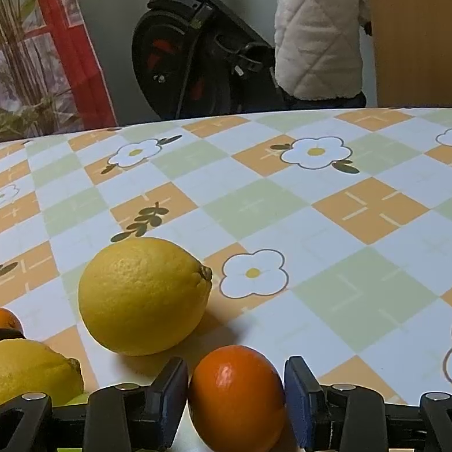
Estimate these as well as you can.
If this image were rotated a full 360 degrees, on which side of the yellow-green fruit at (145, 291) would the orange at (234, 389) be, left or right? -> right
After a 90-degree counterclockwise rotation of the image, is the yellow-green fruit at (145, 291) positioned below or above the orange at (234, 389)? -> below
